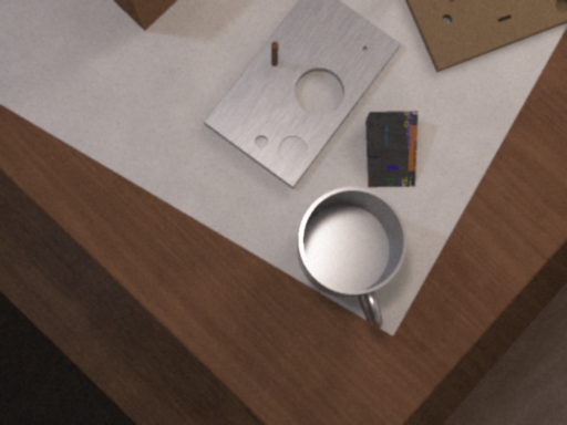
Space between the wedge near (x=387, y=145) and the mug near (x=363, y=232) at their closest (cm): 2.0
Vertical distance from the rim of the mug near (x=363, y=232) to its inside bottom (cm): 8.3
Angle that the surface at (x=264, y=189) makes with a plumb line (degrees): 90
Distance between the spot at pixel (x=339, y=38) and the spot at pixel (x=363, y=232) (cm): 20.0
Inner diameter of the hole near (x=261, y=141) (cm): 1.3
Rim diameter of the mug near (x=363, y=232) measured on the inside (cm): 9.0
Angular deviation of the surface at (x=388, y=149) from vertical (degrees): 65
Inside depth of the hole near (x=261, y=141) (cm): 0.7
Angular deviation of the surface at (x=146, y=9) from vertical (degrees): 0
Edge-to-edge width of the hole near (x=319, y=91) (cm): 5.0
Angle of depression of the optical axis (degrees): 82
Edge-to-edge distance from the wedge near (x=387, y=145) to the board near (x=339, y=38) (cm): 1.7
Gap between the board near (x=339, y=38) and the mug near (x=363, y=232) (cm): 3.2
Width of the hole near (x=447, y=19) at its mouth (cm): 1.0
